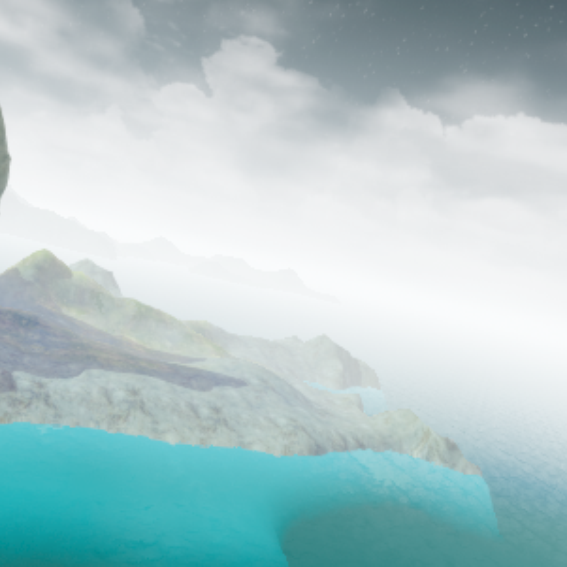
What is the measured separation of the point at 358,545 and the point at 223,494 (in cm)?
1820

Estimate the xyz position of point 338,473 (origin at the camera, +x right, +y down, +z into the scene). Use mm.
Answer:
(4623, 17130, 55864)

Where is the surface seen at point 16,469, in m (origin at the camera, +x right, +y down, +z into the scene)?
(-17.35, 11.98, 37.57)

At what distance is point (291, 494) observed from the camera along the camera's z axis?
4987 centimetres

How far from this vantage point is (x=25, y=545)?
33846 mm

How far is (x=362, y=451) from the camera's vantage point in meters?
60.0

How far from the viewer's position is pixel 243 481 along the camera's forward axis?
4645 cm

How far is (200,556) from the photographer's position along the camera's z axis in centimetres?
3707

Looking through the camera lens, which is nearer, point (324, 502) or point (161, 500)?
point (161, 500)

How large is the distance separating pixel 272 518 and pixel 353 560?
1337 centimetres

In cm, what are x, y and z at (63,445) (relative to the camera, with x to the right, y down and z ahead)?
(-1627, 1181, 4296)

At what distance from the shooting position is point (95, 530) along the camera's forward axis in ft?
118

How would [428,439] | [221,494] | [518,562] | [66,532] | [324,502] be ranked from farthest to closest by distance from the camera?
1. [428,439]
2. [518,562]
3. [324,502]
4. [221,494]
5. [66,532]

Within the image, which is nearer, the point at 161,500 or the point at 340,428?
the point at 161,500

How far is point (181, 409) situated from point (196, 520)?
1363 centimetres

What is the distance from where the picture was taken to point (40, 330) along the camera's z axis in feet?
192

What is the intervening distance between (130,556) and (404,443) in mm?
34791

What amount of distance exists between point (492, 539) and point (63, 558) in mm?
40002

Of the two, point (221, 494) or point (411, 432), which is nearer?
point (221, 494)

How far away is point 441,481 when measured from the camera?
60.9 metres

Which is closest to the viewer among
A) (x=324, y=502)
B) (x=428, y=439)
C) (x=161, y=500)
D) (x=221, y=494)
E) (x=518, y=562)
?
(x=161, y=500)

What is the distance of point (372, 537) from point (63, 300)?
45036 millimetres

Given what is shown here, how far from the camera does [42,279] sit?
73666 millimetres
